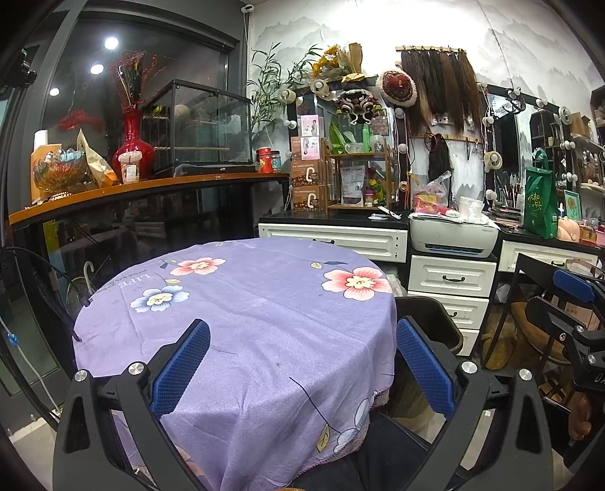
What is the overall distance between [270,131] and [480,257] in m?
1.558

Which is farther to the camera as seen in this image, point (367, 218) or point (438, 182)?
point (367, 218)

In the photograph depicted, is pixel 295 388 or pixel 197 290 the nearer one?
pixel 295 388

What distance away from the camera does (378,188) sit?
3.991ft

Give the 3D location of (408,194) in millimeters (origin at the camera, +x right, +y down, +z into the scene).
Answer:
(600, -337, 1189)

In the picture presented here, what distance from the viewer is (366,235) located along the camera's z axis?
40.30 inches

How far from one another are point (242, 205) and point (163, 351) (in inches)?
70.12

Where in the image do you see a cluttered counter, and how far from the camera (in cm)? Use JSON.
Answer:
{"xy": [340, 217], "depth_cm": 111.0}

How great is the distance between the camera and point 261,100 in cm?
140.5

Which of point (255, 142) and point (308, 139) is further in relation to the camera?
point (255, 142)

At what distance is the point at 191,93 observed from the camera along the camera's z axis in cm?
91.2

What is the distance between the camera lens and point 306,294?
1.454 ft

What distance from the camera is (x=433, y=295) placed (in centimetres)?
95.4

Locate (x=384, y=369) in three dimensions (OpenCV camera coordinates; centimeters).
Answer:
(13.4, 19.1, 33.1)

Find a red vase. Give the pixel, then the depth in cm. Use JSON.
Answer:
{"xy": [132, 144], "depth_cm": 78.9}

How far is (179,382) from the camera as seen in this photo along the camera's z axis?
7.4 centimetres

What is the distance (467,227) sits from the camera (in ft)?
2.520

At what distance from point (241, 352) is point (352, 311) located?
19.2 cm

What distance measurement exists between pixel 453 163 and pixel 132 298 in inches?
61.43

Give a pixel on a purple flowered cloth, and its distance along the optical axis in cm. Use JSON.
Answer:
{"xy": [245, 310], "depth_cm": 39.4}
